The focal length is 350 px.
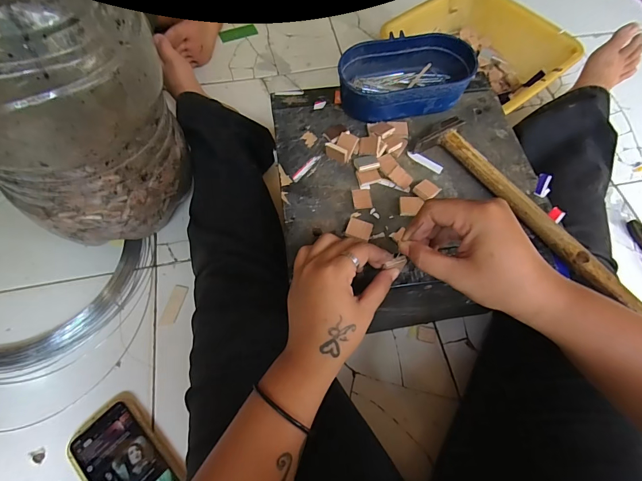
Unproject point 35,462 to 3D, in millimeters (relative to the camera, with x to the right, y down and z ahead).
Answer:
(-349, 272, 428)

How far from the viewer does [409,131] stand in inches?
16.14

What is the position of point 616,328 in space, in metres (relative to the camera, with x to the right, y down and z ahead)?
(0.188, 0.056, 0.223)

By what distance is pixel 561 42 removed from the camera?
2.024ft

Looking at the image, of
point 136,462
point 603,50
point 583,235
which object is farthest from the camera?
point 603,50

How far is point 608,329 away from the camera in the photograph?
22.3 centimetres

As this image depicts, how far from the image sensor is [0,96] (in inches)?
11.69

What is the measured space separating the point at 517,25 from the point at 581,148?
28.3 centimetres

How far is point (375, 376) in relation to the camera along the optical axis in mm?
484

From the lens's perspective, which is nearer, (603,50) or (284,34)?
(603,50)

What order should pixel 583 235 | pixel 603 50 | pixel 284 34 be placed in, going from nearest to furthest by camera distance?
pixel 583 235
pixel 603 50
pixel 284 34

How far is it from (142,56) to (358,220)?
289mm

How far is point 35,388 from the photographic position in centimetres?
46.2

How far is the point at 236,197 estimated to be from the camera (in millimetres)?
508

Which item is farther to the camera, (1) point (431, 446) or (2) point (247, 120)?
(2) point (247, 120)

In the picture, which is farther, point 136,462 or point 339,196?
point 136,462

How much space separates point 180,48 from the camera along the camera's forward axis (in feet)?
2.243

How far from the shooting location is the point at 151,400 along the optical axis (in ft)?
1.516

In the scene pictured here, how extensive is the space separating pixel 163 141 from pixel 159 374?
1.037 ft

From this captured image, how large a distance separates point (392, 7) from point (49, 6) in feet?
2.669

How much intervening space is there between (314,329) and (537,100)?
0.726 meters

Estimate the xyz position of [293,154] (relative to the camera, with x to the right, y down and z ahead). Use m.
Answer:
(-0.031, -0.097, 0.395)

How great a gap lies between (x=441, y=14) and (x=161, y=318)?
2.450ft
